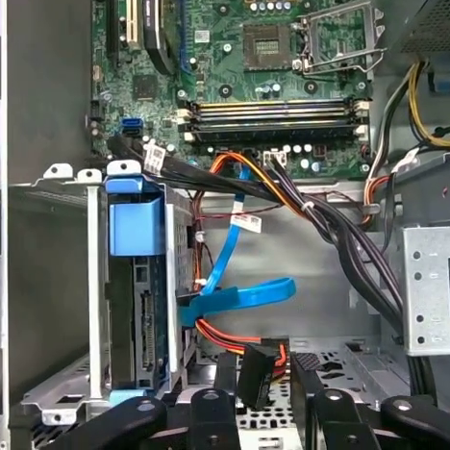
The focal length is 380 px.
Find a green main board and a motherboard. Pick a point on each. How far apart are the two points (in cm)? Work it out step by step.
Green main board: pixel (214, 16), depth ≈ 33.9 cm
Motherboard: pixel (206, 72), depth ≈ 33.6 cm
Offset in the image plane ≈ 5.2 cm
Depth offset = 33.9 - 33.6 = 0.3 cm
Distance = sqrt(offset in the image plane^2 + depth offset^2) = sqrt(5.2^2 + 0.3^2) = 5.2 cm
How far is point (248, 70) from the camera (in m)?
0.332
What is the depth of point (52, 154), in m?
0.248
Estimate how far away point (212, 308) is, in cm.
15.1
